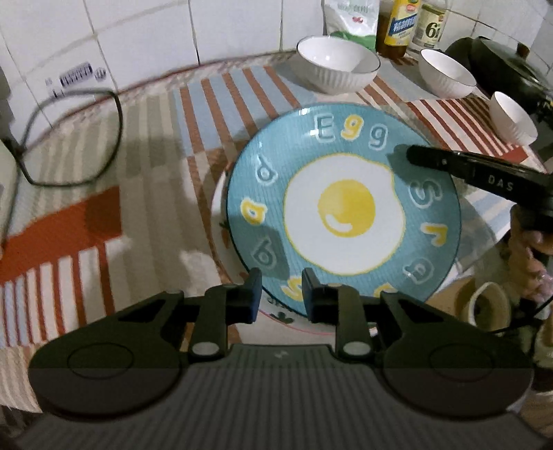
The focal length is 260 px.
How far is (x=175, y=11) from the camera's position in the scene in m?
0.273

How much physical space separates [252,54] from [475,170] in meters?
0.405

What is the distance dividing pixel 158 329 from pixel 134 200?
0.747ft

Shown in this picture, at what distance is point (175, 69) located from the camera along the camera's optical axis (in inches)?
14.32

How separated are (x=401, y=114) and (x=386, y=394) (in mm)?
373

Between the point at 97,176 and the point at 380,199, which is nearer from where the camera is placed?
the point at 380,199

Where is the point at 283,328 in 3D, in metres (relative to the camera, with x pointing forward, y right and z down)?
(0.199, 0.004, 0.095)

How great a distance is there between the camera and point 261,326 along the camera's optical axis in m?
0.199

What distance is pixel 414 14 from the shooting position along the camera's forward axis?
1.089 ft

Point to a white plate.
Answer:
[221,222]

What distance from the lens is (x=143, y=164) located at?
0.896 feet

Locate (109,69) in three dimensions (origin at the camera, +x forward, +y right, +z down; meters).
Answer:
(0.300, -0.274, -0.233)

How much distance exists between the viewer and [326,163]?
0.752 ft

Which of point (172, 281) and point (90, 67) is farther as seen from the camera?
point (90, 67)

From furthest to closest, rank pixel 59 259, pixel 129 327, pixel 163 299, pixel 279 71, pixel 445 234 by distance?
pixel 279 71, pixel 59 259, pixel 445 234, pixel 163 299, pixel 129 327

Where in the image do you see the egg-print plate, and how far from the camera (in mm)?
[346,204], 215 mm

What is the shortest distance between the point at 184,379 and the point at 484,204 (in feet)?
1.197

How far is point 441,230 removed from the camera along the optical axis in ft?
0.628

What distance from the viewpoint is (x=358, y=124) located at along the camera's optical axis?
0.238 meters
